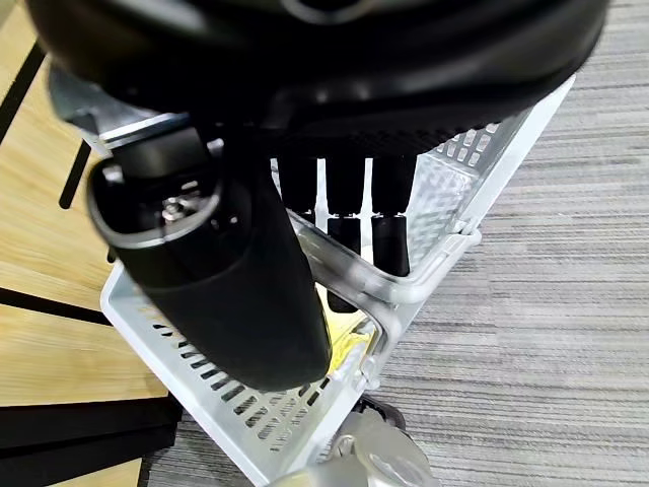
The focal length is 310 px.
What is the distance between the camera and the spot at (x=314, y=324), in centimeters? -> 8.1
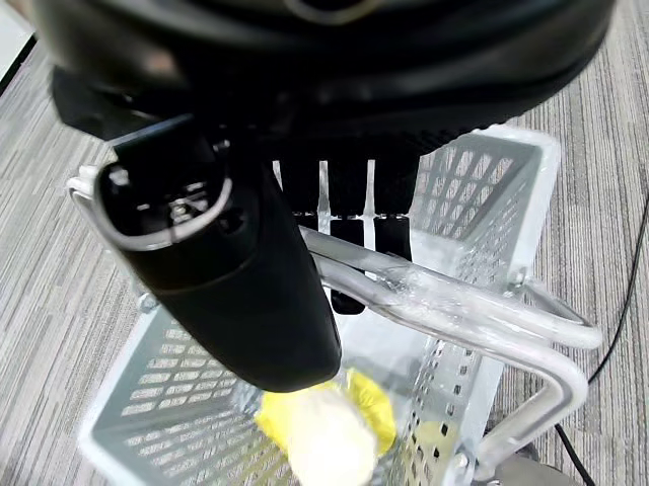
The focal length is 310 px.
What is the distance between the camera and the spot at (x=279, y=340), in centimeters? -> 7.6
